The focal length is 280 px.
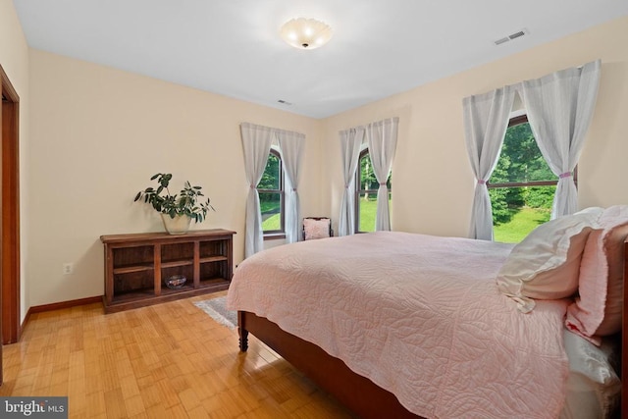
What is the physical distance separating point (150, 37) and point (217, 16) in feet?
2.58

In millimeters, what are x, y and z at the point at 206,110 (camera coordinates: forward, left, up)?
(3863, 1471, 1356)

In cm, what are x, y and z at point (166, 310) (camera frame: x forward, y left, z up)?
(296, 155, -106)

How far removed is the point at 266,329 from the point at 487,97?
3111mm

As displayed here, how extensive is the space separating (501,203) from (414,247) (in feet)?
5.36

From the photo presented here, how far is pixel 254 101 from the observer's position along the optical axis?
4.23m

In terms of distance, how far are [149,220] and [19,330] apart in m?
1.50

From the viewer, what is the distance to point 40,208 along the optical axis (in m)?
2.85

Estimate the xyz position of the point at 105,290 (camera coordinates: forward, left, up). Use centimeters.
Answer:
(310, 229, -89)

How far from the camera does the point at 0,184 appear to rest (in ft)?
6.17

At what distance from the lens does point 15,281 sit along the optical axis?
2.24 metres

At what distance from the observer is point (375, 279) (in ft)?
4.42

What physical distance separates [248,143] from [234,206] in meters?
0.95

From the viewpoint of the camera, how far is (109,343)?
7.38 feet

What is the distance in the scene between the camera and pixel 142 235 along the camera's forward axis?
10.7 feet

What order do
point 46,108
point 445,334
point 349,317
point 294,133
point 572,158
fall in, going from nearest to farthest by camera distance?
1. point 445,334
2. point 349,317
3. point 572,158
4. point 46,108
5. point 294,133

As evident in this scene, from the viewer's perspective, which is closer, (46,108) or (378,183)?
(46,108)

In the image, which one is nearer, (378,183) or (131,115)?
(131,115)

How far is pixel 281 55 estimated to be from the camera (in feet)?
9.53

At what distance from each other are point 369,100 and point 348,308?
3546mm

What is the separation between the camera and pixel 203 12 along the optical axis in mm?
2230

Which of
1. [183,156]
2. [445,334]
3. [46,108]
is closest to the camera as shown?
[445,334]

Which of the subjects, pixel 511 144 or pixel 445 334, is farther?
pixel 511 144
